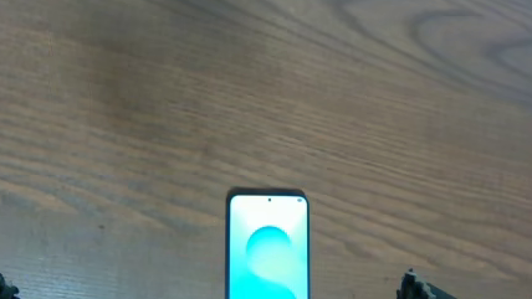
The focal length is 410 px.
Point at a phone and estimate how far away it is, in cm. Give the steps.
Position in the image: (266, 282)
Edge pixels: (225, 285), (308, 285)
Span in the image = 308 - 225 = 83 px
True span ~ 7.5 cm
Depth = focal length * true span / span in the image = 410 * 7.5 / 83 = 37.0 cm
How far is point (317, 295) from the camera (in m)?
0.365
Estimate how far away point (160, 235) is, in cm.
33.8
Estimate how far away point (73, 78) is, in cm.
33.6
